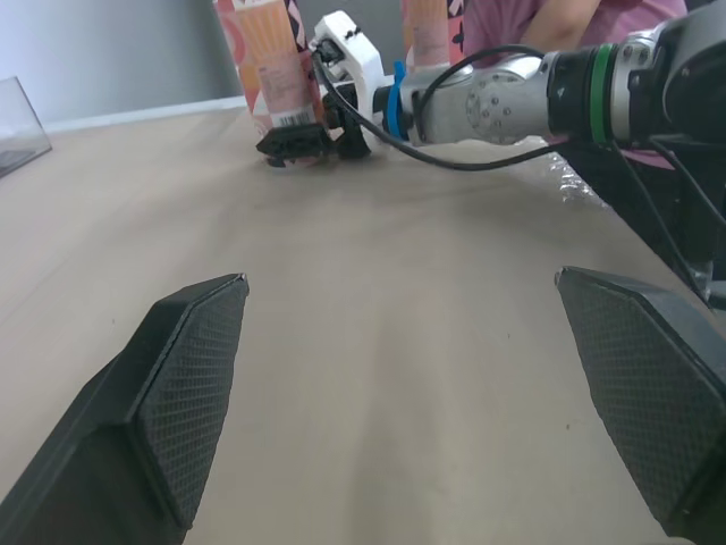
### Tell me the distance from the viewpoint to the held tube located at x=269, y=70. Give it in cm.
40 cm

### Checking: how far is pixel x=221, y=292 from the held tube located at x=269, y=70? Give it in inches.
15 in

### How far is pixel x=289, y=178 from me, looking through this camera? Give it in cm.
48 cm

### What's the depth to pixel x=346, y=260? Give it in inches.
12 in

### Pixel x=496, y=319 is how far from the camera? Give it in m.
0.24 m

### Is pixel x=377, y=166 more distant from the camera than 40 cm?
Yes

